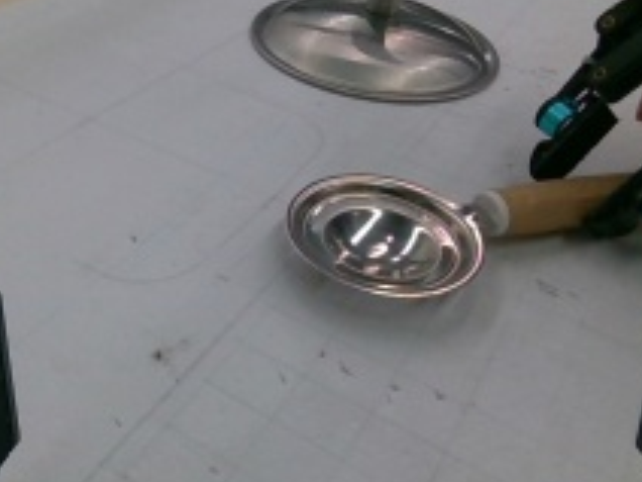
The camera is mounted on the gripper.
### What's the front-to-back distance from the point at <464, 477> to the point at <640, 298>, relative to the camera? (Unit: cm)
7.3

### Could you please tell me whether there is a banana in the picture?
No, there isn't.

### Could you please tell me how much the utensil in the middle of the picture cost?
I'm sorry, but the photo can't show how much it cost.

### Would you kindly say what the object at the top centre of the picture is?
It is a shiny, round metal object that looks like a pot lid.

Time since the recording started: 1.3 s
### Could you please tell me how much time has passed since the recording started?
1.3 s

